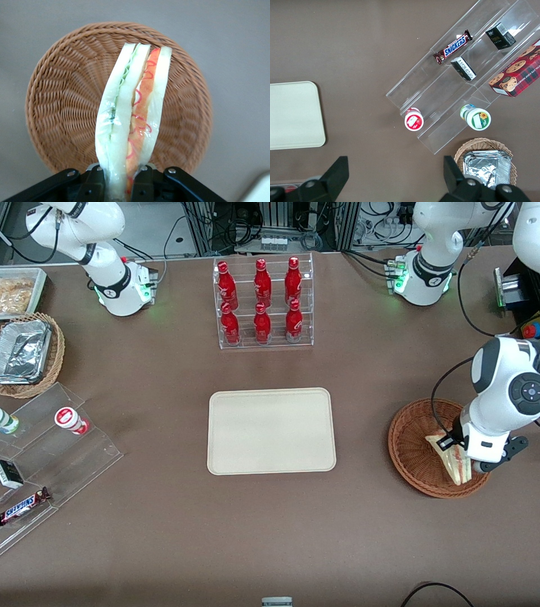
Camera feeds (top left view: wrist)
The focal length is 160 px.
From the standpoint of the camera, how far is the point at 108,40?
0.25 metres

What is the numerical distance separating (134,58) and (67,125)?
0.22 m

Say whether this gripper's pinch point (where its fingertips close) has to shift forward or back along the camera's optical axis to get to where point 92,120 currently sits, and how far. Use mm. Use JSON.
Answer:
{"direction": "forward", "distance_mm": 138}

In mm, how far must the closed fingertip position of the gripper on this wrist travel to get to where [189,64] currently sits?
152

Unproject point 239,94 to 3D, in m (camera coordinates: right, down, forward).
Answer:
(0.181, -0.015, 0.287)

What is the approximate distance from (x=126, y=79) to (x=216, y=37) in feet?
0.68

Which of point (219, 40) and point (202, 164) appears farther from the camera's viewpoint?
point (202, 164)

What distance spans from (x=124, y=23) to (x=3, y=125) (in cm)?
31.7

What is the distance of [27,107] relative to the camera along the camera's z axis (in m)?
0.26

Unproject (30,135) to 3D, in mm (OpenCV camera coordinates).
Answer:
(-174, 53, 269)

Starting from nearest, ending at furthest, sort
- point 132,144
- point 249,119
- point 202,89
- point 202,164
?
point 132,144, point 202,89, point 249,119, point 202,164

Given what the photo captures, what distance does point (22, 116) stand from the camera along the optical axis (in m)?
0.32

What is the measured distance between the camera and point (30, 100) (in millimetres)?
257

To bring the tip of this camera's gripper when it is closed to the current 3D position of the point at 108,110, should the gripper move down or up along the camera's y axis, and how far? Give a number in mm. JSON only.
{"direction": "up", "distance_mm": 47}

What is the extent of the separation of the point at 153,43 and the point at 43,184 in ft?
0.67

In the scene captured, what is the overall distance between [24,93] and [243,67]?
1.324ft

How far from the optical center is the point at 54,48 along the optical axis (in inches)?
9.44

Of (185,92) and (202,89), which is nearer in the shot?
(202,89)

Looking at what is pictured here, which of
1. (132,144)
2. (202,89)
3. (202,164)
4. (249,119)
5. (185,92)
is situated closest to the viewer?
(132,144)

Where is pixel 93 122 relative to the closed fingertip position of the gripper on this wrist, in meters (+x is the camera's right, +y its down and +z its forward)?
(-0.067, -0.016, 0.139)

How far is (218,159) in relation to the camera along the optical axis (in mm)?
312

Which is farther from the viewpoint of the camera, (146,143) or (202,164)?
(202,164)

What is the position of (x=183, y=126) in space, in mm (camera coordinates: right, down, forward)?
(81, 41, 283)

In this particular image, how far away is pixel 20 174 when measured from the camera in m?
0.35

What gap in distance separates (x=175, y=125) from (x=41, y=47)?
0.917 ft

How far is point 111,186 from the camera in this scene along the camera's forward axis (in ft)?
0.38

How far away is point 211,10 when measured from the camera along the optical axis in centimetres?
26.5
